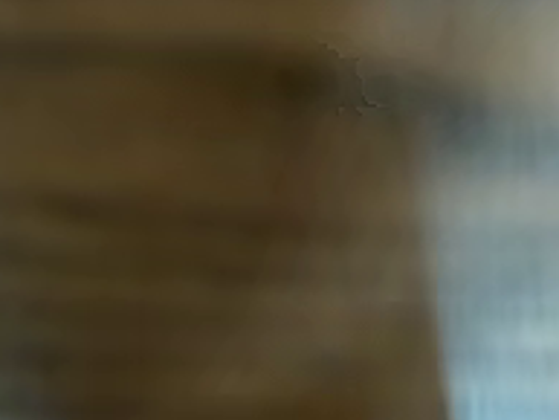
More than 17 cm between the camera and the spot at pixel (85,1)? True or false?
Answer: false
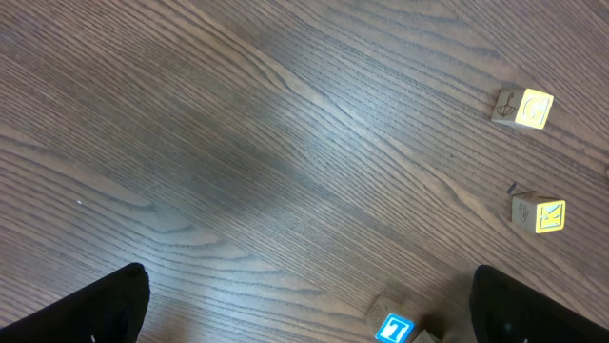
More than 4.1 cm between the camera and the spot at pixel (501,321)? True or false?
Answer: true
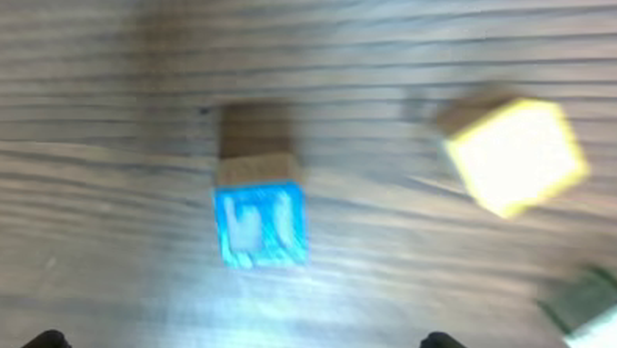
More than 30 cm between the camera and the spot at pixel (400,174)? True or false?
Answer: false
